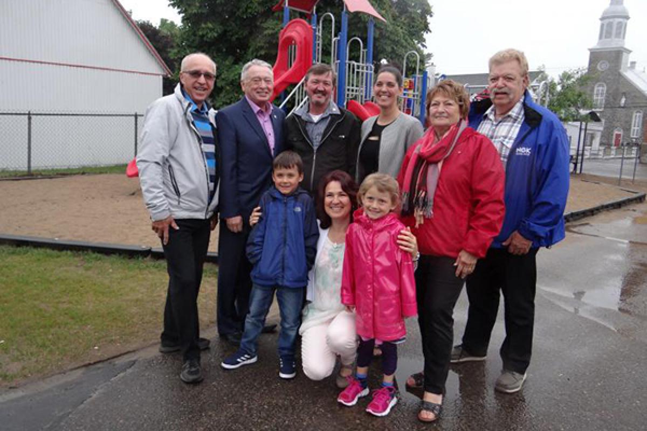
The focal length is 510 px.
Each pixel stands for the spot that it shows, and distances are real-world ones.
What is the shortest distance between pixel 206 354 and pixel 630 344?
3610 mm

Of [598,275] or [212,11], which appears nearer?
[598,275]

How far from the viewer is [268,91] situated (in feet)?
12.8

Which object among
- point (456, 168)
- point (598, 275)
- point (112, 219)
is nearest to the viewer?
point (456, 168)

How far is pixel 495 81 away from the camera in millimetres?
3400

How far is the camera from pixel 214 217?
13.0ft

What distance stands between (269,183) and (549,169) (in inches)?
78.4

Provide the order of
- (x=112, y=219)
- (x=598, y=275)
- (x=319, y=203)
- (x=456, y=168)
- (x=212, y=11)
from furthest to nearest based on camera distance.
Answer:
(x=212, y=11), (x=112, y=219), (x=598, y=275), (x=319, y=203), (x=456, y=168)

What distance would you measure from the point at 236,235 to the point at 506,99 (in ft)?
7.14

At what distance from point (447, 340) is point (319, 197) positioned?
1.28 metres

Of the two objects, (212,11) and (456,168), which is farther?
(212,11)

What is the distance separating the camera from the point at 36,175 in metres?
14.9

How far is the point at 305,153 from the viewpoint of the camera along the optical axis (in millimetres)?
3916

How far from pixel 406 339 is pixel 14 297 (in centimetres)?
363

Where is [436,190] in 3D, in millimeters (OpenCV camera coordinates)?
(688, -149, 3098)

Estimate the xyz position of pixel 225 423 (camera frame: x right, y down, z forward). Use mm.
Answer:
(-580, 1228, 3000)

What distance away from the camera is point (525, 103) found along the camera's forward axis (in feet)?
11.1

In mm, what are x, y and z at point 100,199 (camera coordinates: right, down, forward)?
(-4853, -346, 11078)

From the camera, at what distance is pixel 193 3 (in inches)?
674

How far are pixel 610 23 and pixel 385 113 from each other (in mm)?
77513

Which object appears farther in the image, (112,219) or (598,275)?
(112,219)

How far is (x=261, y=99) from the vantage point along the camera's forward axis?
3.86 metres

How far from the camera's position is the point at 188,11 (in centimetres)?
1714
